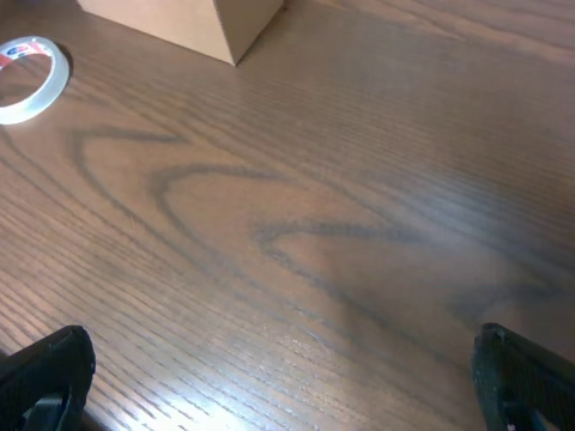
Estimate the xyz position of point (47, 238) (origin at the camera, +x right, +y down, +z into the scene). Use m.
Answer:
(-0.186, 0.018, 0.294)

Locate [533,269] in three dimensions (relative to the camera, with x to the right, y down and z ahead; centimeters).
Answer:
(15.6, 3.5, 24.8)

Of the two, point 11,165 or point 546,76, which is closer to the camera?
point 546,76

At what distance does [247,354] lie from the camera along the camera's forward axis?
24.7 cm

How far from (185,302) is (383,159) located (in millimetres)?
175

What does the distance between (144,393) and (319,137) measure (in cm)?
21.7

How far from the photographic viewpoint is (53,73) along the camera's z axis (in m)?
0.347

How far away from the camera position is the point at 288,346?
0.808ft

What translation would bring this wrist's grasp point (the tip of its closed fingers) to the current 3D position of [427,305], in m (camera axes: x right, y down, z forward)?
(0.090, 0.023, 0.152)

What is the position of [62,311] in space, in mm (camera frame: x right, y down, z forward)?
(-159, 68, 271)

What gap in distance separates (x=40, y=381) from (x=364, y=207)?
0.755ft

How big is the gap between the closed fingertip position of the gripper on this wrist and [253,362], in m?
0.162

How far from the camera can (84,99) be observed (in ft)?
1.131

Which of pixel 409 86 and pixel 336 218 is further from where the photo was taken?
pixel 409 86

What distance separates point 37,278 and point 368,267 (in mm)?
241

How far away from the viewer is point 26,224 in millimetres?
302

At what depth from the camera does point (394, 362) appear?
23.6cm

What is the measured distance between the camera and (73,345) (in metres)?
0.087

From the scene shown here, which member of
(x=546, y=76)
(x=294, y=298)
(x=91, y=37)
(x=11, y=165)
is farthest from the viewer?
(x=91, y=37)

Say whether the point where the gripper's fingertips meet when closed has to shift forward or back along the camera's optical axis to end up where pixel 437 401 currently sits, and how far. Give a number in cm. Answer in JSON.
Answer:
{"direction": "forward", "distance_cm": 13.1}

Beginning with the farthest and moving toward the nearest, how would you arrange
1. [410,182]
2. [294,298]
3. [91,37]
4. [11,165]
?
[91,37]
[11,165]
[410,182]
[294,298]

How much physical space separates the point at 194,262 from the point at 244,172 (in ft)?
0.255

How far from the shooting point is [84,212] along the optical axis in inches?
11.80

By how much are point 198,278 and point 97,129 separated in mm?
167

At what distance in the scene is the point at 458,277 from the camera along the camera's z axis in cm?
25.2

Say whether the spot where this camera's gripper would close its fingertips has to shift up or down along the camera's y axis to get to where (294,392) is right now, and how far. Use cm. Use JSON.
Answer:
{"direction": "down", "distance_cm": 7.3}
